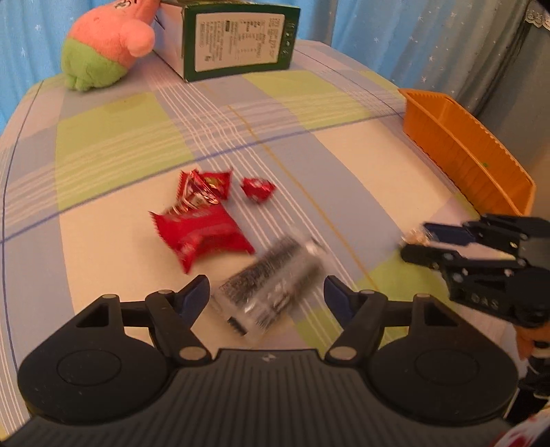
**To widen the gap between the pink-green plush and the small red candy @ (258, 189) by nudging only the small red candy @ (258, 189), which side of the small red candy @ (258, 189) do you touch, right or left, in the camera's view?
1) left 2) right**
1

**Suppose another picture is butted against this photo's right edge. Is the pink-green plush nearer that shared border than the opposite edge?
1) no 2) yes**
1

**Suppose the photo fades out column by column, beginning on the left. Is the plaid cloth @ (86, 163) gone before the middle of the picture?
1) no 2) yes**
2

